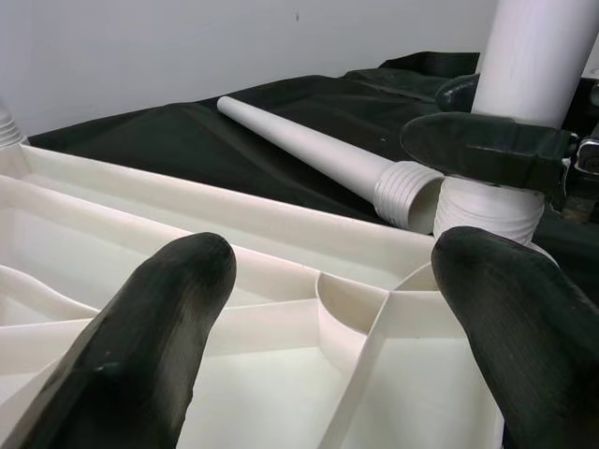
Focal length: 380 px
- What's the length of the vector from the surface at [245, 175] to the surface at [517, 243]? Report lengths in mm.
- 315 mm
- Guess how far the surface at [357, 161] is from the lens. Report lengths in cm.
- 30.0 cm
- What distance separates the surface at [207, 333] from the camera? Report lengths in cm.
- 8.7 cm
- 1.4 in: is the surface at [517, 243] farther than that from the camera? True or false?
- true
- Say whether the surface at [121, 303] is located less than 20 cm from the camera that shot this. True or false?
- true
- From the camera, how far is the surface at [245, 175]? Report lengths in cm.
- 37.5 cm
